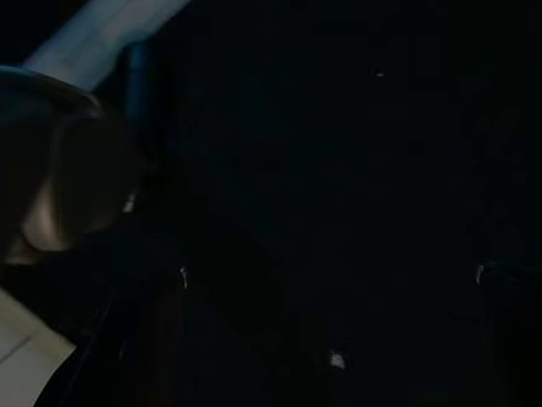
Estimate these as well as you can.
**please estimate depth for the spot at pixel (53, 58)**
Looks like 62cm.

**I need to know which of the spot at pixel (176, 137) and the spot at pixel (74, 116) is farther from the camera.**
My answer is the spot at pixel (176, 137).

**How far away from the viewer does the spot at pixel (348, 173) sit?**
63cm.

**Report the point-to-point distance between the spot at pixel (176, 137) and the spot at pixel (348, 173).**
My estimate is 22cm.

**Can you estimate how far the spot at pixel (53, 58) is from the spot at pixel (53, 103)?**
Roughly 41cm.

